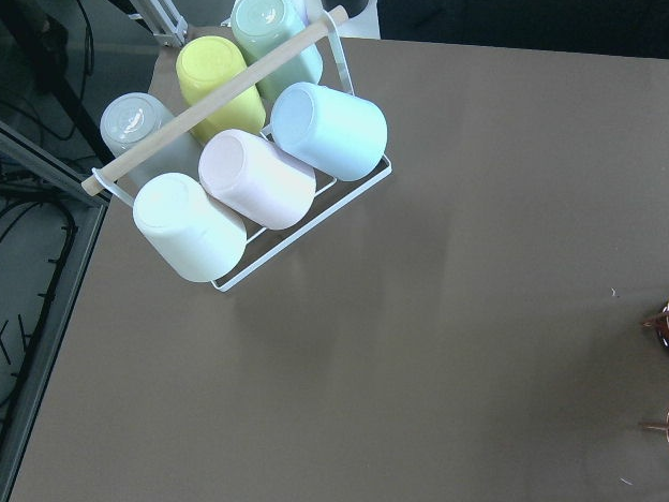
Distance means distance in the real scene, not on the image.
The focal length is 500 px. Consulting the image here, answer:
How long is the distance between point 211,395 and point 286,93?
0.300 meters

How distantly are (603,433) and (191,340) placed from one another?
0.399 meters

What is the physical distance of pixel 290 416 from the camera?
0.480 meters

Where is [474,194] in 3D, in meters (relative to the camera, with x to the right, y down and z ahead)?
(0.144, -0.058, 0.515)

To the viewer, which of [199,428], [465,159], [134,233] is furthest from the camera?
[134,233]

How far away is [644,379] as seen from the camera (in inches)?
17.28

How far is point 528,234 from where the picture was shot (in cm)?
49.4

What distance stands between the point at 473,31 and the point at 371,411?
1.487ft

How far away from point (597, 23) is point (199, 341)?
54.7 cm

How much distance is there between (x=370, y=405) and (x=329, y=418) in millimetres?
41

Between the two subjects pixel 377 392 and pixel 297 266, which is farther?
pixel 297 266

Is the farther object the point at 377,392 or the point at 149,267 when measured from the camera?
the point at 149,267

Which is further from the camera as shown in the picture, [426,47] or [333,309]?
[426,47]

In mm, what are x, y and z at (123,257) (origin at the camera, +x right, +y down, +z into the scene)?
(-237, 8, 562)

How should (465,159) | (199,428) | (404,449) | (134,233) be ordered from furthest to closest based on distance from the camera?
(134,233) → (465,159) → (199,428) → (404,449)

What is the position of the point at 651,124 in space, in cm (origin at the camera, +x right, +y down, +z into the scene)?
(32.2, -12.8, 50.6)

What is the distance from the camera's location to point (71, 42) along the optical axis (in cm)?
179.7

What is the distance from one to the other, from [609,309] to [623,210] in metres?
0.100

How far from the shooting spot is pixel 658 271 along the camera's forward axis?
463mm

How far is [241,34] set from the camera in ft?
1.397

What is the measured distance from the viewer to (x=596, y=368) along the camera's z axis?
448mm

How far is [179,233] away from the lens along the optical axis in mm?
385

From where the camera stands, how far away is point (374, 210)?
0.529 metres
